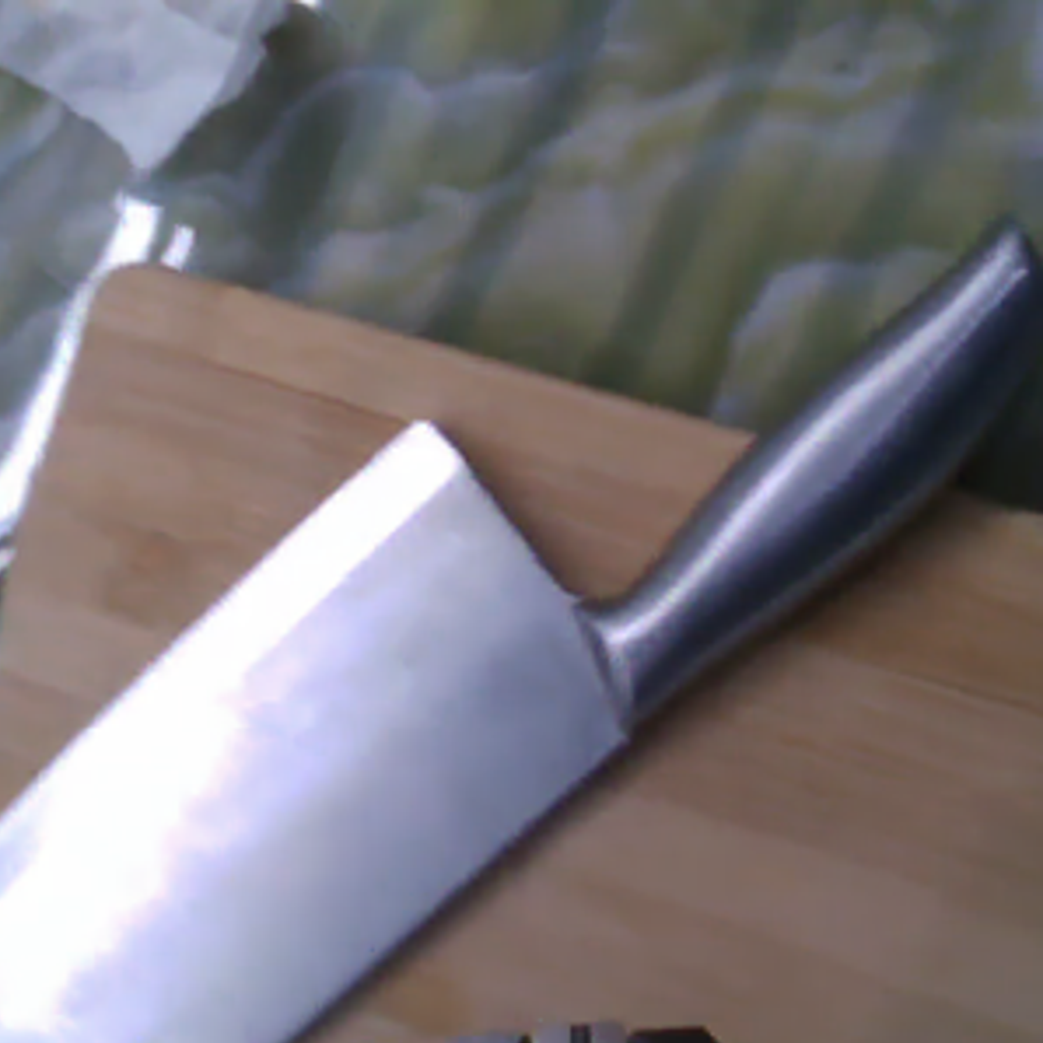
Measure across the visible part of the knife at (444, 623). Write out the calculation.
Actual span ≈ 8.2 cm
Opposite edges: (334, 495), (580, 782)
Apparent span = √((580 - 334)² + (782 - 495)²) = 378 px
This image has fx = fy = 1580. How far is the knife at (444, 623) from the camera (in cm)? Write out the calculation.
Distance = focal length × actual span / apparent span = 1580 × 8.2 / 378 = 34.3 cm
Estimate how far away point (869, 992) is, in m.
0.327
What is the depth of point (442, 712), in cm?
33.8
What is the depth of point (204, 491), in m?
0.354
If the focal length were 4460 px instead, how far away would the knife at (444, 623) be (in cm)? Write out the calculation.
Distance = focal length × actual span / apparent span = 4460 × 8.2 / 378 = 96.8 cm
